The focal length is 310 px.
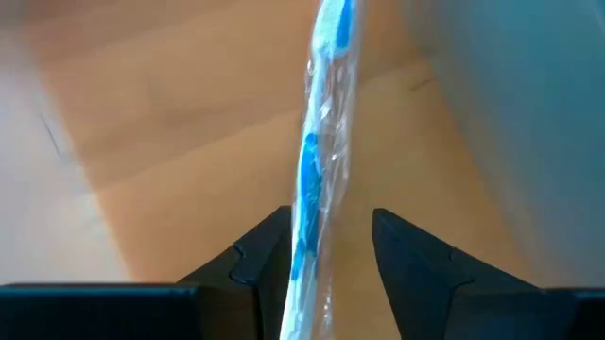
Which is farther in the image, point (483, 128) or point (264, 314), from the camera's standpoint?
point (483, 128)

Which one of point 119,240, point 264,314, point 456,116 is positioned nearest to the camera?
point 264,314

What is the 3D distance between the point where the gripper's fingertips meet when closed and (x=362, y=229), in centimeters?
3.6

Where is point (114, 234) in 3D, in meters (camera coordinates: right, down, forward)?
(-0.078, 0.025, 0.124)

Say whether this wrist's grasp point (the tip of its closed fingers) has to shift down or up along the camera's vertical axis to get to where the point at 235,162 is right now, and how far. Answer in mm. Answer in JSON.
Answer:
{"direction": "up", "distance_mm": 23}

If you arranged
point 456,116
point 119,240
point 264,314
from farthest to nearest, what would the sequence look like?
point 456,116
point 119,240
point 264,314

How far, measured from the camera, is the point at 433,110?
150 mm

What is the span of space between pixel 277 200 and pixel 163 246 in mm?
51

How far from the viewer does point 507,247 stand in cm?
14.9

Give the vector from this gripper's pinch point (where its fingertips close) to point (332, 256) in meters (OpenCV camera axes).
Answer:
(0.002, 0.018, 0.027)

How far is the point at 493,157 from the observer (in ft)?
0.498

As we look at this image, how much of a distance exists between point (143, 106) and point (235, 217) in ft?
0.207

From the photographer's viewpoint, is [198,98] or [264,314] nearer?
[264,314]

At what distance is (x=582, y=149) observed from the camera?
158mm

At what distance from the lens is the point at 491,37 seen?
0.516 ft

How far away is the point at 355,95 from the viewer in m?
0.146

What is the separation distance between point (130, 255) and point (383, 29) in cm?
15.4

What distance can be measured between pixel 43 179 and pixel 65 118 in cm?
2.6

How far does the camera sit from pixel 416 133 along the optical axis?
0.149m

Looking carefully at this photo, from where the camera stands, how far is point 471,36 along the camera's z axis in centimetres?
15.6

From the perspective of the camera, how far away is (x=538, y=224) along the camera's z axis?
0.497 feet

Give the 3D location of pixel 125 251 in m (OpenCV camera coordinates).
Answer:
(-0.073, 0.032, 0.124)

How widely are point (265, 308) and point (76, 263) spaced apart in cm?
9.9

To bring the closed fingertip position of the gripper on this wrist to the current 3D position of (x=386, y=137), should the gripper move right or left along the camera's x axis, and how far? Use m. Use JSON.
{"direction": "right", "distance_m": 0.029}

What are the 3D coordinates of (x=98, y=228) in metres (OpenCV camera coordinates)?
(-0.083, 0.023, 0.123)

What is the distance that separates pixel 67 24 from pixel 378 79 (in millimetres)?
141
